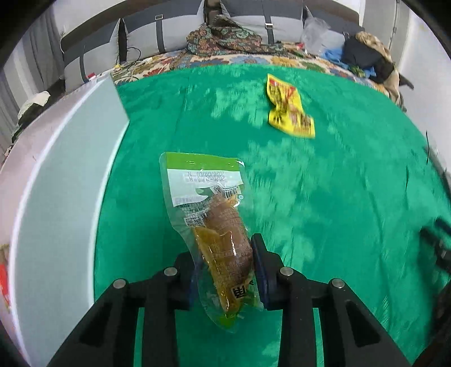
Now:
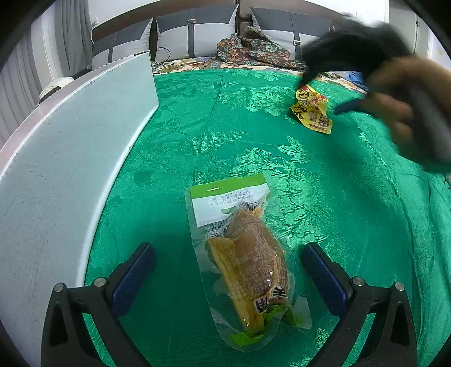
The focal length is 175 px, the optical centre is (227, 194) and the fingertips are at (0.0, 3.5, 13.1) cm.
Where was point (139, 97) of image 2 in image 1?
[108, 122]
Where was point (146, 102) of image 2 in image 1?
[116, 124]
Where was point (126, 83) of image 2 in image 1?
[93, 116]
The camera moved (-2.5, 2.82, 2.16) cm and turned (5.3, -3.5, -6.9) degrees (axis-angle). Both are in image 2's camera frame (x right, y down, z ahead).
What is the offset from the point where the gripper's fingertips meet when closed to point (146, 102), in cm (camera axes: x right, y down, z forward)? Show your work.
Match in image 1: (116, 124)
Lens distortion: large, but it mostly cancels out here
With the camera's turn undone = (116, 124) rotated by (-5.3, 3.5, 6.9) degrees = (141, 133)
Parallax in y = 133 - 102 = 31 px
Pixels from centre = 133 - 194 = -61 px
Depth = (focal length * move down - pixels from centre * move ahead) / parallax = (175 * 2.82 - (-61) * 2.16) / 31 = (493.5 - (-131.76)) / 31 = 625.26 / 31 = 20.2 cm
Right of the camera: about -11.3 cm
Down from the camera: about -12.9 cm
Offset = (right, down, depth) - fingertips = (-11.3, -12.9, 20.2) - (0.0, 3.5, 13.1) = (-11.3, -16.4, 7.1) cm
Would the fingertips close on that exact spot? no
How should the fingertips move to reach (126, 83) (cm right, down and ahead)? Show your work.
Match in image 1: (93, 116)
Lens distortion: too large to triangulate
Estimated depth: about 14.2 cm
Right of the camera: about -11.3 cm
Down from the camera: about -12.4 cm
Offset = (right, down, depth) - fingertips = (-11.3, -12.4, 14.2) - (0.0, 3.5, 13.1) = (-11.3, -15.9, 1.1) cm
Would the fingertips close on that exact spot? no
